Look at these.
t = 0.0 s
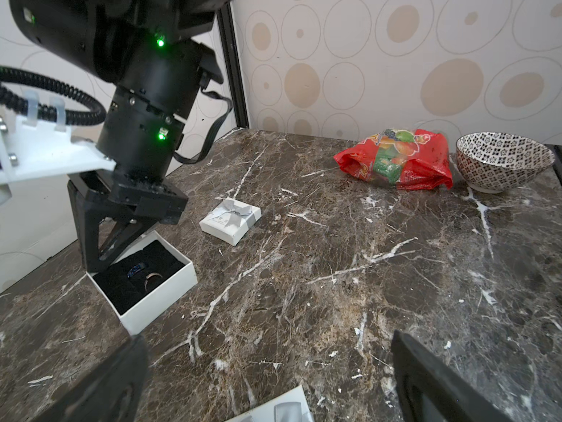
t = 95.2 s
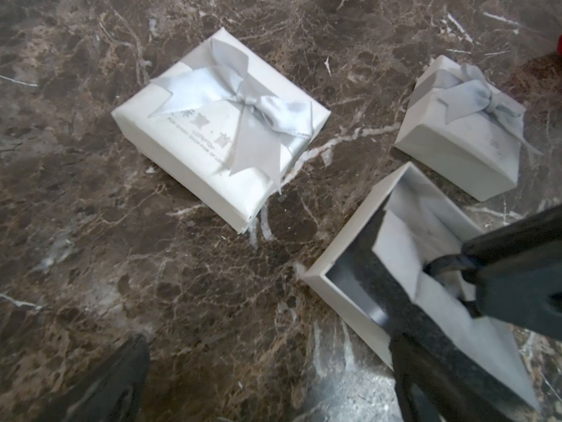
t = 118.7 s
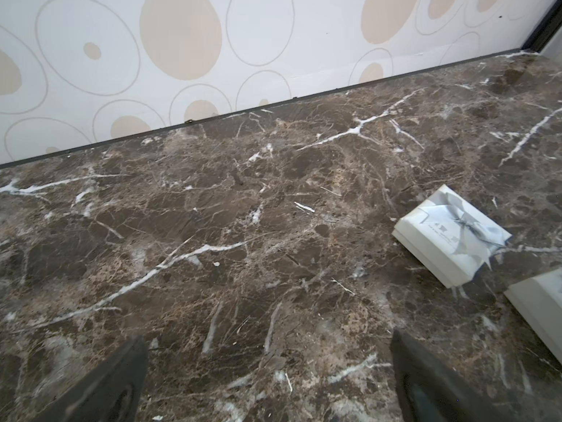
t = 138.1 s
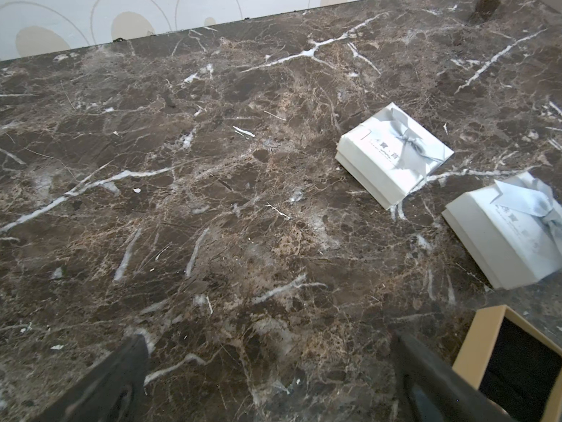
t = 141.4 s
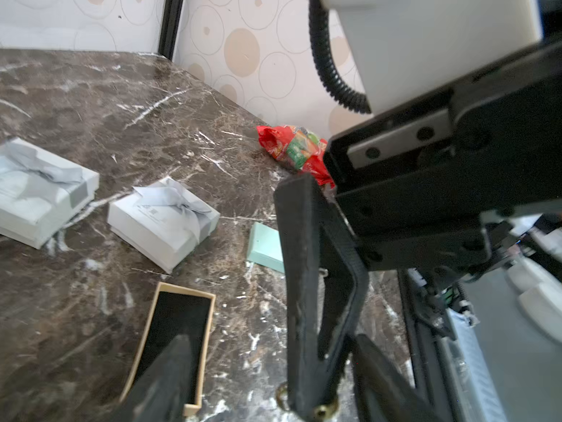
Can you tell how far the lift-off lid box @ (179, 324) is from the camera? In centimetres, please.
18.8 cm
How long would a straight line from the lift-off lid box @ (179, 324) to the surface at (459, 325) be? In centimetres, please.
43.1 cm
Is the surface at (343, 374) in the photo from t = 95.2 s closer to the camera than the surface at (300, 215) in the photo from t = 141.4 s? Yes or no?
no
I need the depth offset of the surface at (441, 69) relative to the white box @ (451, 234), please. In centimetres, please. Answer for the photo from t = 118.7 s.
24.7 cm
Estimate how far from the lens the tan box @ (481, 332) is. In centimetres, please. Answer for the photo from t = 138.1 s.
18.7 cm
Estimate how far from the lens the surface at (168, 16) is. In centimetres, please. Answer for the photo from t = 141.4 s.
63.0 cm
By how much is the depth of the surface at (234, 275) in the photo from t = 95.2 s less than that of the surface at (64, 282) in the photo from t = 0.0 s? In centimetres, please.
22.7 cm
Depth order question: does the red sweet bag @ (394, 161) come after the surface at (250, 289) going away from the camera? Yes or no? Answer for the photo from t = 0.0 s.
yes
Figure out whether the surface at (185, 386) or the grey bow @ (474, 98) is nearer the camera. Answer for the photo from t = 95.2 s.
the surface at (185, 386)
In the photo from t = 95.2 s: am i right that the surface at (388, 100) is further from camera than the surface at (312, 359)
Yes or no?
yes
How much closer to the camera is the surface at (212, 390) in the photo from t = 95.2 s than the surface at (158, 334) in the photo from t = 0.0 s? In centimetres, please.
17.6 cm
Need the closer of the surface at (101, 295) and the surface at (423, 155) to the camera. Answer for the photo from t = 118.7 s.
the surface at (101, 295)
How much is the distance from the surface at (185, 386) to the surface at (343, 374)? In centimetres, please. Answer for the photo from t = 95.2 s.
7.6 cm
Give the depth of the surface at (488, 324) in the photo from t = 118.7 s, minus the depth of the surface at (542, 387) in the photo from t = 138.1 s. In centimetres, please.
6.5 cm
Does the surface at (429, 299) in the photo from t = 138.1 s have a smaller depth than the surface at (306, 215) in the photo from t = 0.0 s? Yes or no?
yes
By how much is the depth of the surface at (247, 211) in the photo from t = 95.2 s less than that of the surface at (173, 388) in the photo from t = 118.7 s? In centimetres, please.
9.2 cm
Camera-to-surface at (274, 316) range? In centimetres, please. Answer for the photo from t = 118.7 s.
22.8 cm
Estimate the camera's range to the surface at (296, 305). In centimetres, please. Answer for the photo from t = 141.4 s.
8.2 cm
